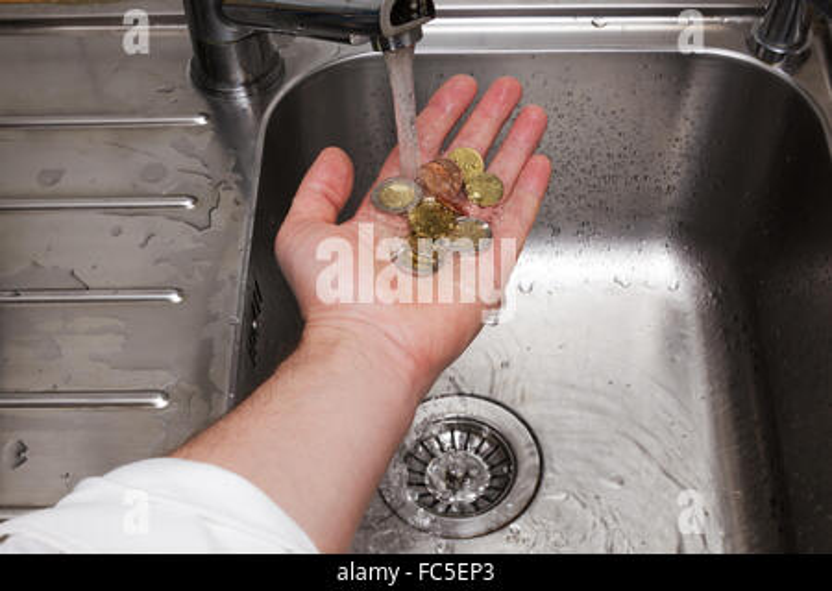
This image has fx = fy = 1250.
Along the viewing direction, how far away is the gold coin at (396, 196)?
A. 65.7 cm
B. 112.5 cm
A.

